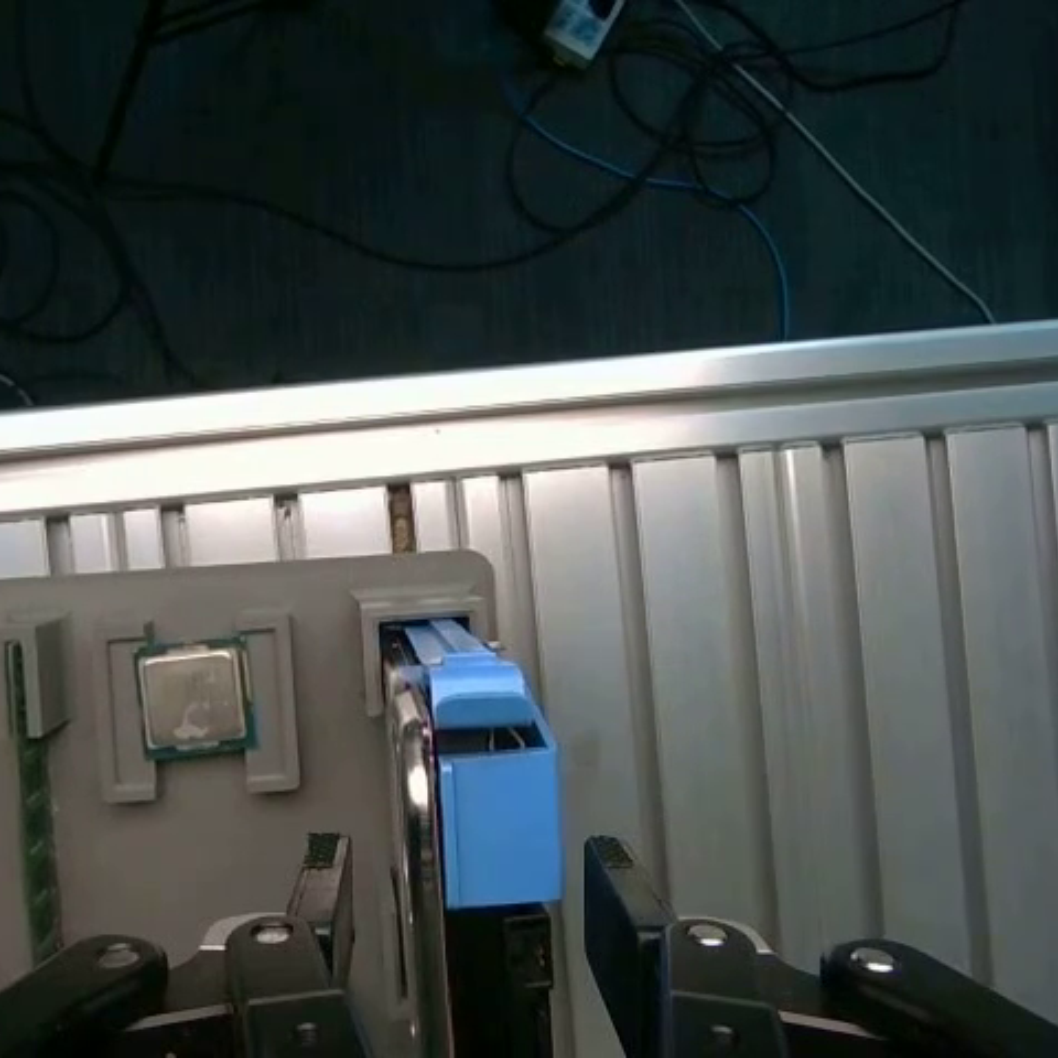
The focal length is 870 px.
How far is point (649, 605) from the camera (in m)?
0.31
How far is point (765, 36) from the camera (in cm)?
116.4
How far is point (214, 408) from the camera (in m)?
0.31
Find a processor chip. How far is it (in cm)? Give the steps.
Pixel: (195, 682)
Edge pixels: (188, 643), (198, 753)
Size in pixels = √((198 - 188)² + (753 - 643)²) = 110 px
Actual size ≈ 3.7 cm
Depth = focal length × actual size / size in pixels = 870 × 3.7 / 110 = 29.3 cm
